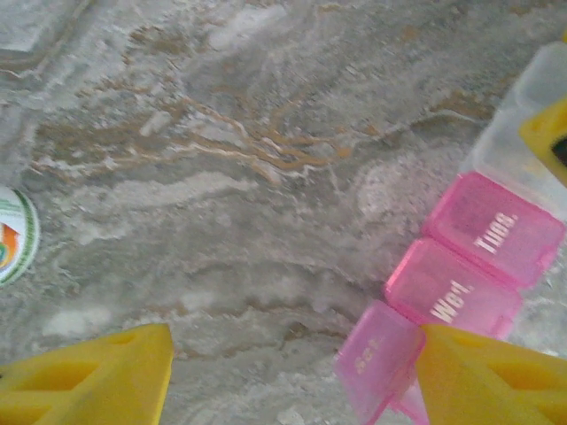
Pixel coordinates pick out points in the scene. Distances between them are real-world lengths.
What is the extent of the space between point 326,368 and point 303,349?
1.2cm

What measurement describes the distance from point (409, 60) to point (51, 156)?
0.175 meters

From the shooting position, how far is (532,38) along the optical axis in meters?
0.149

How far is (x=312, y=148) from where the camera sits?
0.505 feet

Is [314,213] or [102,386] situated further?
[314,213]

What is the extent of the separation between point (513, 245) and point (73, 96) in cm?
20.4

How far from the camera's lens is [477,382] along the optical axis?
2.48 inches

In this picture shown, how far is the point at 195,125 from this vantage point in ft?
0.530

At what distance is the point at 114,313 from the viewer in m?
0.154

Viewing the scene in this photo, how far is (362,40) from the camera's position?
15.8cm

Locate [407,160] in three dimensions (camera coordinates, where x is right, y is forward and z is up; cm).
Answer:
(5.1, 14.9, 2.2)

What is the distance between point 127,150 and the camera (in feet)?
0.538

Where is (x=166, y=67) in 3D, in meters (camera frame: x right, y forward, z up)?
(-0.059, 0.167, 0.070)

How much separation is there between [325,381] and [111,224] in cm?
11.7

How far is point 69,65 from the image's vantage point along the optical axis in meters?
0.174

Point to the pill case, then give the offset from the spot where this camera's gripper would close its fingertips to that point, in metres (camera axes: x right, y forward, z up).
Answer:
[469, 257], offset (0.062, 0.027, 0.020)

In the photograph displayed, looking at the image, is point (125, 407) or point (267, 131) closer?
point (125, 407)
